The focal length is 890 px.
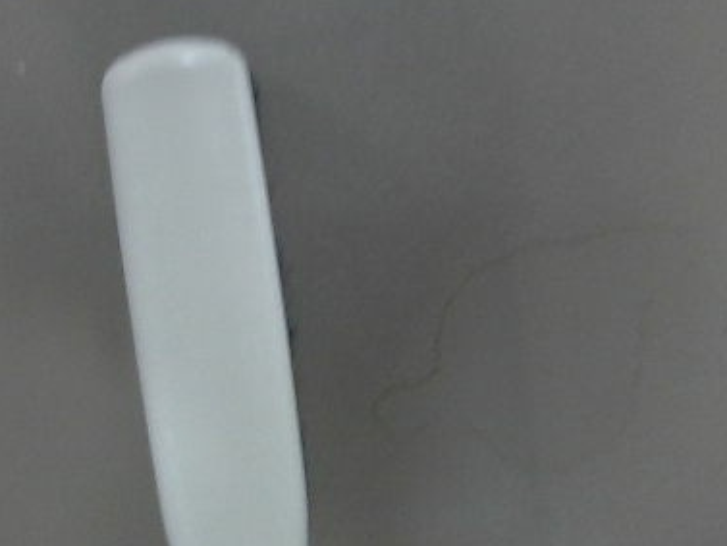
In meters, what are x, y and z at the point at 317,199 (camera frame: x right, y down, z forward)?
(-0.014, -0.023, 0.276)

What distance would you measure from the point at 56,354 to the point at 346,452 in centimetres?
9.6

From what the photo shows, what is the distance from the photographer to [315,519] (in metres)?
0.280

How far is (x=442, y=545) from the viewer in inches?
11.10

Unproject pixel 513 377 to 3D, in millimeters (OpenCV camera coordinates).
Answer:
(46, 32, 281)

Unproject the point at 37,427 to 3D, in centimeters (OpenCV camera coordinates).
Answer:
(-10.4, 4.9, 27.6)

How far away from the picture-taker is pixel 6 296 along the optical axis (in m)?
0.274

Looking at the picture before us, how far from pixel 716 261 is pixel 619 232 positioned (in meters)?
0.030

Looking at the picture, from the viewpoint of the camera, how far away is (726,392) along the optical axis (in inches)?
11.16

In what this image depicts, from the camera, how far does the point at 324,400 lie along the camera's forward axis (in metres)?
0.279

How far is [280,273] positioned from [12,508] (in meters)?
0.114

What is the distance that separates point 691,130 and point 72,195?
0.627 ft

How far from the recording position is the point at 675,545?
28.5 centimetres

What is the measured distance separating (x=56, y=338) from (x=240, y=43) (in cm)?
10.9

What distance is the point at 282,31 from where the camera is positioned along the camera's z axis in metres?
0.273

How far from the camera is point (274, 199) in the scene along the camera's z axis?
0.903ft

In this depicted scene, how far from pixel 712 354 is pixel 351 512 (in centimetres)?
12.0

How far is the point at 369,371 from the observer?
279 mm
